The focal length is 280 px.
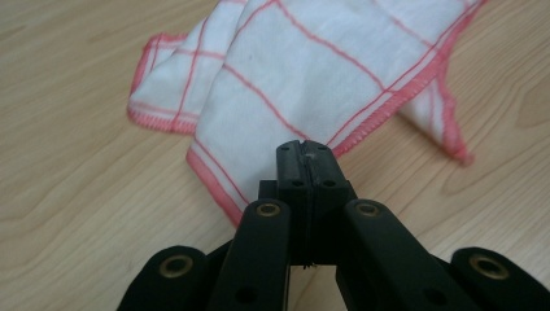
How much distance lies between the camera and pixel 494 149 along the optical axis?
140 millimetres

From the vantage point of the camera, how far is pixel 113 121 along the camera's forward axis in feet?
0.550

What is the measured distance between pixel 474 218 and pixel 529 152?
1.90 inches

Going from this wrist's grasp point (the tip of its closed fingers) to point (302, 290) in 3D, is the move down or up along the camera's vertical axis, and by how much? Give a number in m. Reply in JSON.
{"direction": "down", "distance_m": 0.049}

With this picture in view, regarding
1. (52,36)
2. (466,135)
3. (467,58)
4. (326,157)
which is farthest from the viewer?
(52,36)

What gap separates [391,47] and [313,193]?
120 millimetres

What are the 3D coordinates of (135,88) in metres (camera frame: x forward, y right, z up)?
(0.173, -0.086, 0.041)

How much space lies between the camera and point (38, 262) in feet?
0.433

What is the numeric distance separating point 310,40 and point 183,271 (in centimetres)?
14.3

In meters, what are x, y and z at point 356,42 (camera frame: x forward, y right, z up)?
(0.160, 0.046, 0.065)

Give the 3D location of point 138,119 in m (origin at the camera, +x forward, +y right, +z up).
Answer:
(0.165, -0.081, 0.021)

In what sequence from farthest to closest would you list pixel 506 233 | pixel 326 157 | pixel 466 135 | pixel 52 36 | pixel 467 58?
pixel 52 36 > pixel 467 58 > pixel 466 135 > pixel 506 233 > pixel 326 157

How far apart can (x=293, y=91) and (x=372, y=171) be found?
0.060 meters

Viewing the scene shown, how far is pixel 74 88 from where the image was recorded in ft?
0.599

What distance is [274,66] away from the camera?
0.160 meters

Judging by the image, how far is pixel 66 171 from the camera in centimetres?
15.4

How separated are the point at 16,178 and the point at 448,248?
0.222 meters

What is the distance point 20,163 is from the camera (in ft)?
0.520

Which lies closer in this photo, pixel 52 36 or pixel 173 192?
pixel 173 192

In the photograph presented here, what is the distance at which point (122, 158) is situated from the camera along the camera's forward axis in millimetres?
155

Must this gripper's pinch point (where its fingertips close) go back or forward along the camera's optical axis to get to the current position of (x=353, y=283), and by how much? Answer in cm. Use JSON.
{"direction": "back", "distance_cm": 4.4}

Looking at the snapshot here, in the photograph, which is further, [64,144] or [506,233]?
[64,144]

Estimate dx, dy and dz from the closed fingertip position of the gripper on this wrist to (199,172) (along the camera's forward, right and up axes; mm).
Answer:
(28, -48, -1)

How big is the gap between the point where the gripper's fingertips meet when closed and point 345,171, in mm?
37

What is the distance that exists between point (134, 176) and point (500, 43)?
0.750 feet

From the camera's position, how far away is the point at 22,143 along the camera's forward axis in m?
0.165

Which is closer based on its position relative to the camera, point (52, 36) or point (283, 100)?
point (283, 100)
